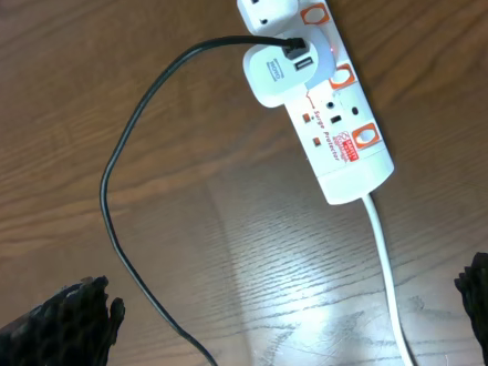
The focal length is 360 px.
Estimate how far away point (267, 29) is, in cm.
29.8
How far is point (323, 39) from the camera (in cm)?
27.1
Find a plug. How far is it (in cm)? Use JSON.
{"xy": [287, 70], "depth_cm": 27.4}
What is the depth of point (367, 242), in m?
0.347
